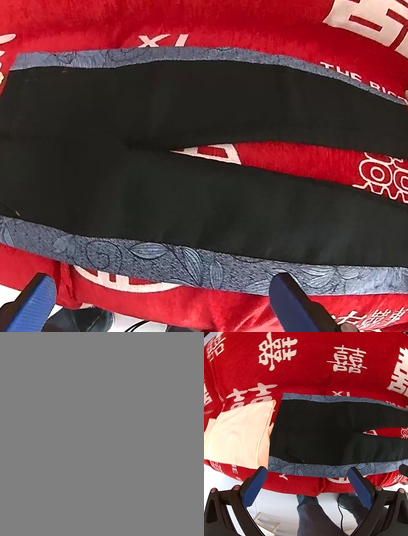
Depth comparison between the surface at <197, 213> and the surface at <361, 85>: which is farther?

the surface at <361, 85>

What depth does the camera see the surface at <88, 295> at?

about 34.4 cm

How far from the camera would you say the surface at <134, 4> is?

about 39.5 cm

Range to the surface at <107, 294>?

about 33.5 cm

